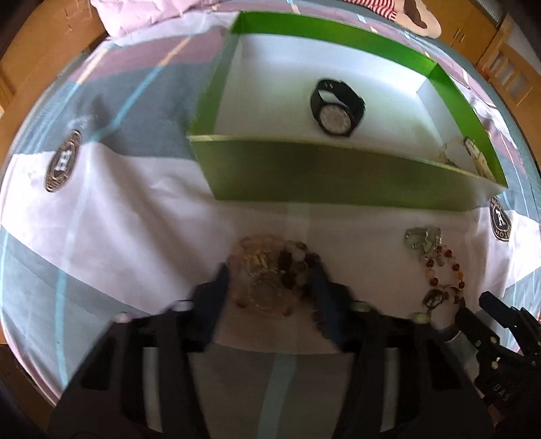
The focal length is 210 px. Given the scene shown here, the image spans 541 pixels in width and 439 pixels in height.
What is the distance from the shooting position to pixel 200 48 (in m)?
0.222

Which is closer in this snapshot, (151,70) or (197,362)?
(197,362)

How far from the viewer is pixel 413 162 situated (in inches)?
3.60

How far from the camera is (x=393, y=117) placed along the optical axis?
19.6cm

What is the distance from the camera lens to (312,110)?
0.170 meters

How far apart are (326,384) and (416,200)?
160mm

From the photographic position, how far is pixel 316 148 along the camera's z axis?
0.089m

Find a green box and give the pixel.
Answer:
[338,182]

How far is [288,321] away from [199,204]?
10.3 cm

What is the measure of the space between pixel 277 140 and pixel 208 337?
0.281 ft

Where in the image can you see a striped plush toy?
[399, 10]

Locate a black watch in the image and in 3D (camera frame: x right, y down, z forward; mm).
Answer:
[337, 107], at (55, -88, 149)

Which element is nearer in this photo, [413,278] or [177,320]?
[177,320]

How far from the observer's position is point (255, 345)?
0.118 metres

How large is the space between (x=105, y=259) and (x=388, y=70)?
1.274 feet

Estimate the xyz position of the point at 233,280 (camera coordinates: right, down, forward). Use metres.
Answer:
(-0.024, 0.043, 0.131)

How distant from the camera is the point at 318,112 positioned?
6.41 inches

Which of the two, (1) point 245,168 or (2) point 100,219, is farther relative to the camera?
(2) point 100,219

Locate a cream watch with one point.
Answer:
[468,156]

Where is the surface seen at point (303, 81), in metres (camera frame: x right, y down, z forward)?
(0.037, -0.152, 0.200)

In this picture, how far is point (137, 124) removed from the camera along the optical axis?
16.9 cm
